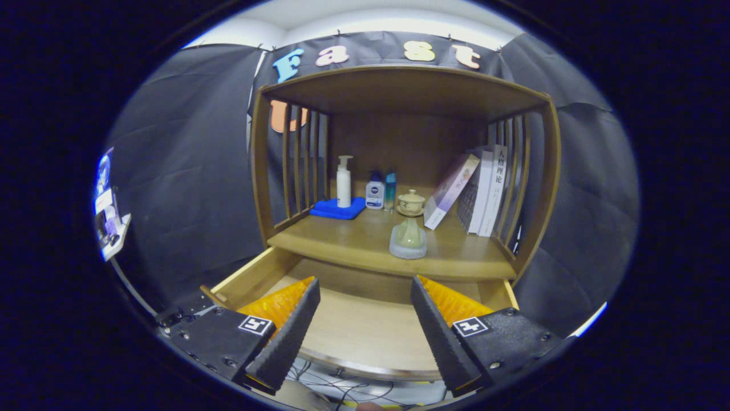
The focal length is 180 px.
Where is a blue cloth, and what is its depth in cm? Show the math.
Location: (325, 209)
Edge pixels: (311, 209), (364, 208)
Size in the image = sqrt((364 - 311)**2 + (209 - 208)**2) = 53 px
Physical size ~ 16.3 cm
Depth = focal length * physical size / size in the image = 180 * 16.3 / 53 = 55.4 cm
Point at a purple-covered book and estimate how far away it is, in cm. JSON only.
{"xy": [452, 184], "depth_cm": 40.2}
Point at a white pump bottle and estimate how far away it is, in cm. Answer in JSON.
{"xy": [343, 173], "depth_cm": 56.3}
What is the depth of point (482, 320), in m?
0.061
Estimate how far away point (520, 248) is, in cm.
24.6
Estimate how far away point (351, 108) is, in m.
0.465
